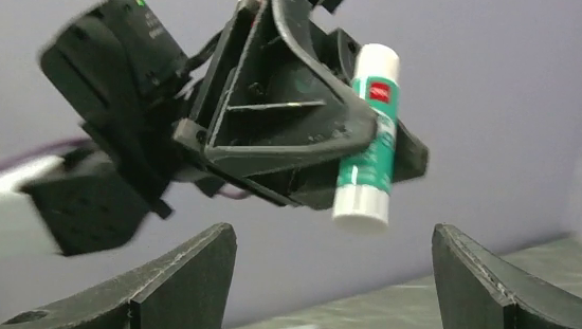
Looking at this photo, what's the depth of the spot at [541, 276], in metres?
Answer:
0.729
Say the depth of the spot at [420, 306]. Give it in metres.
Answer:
0.727
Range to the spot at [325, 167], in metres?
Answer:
0.207
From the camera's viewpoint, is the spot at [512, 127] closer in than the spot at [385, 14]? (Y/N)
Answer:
N.
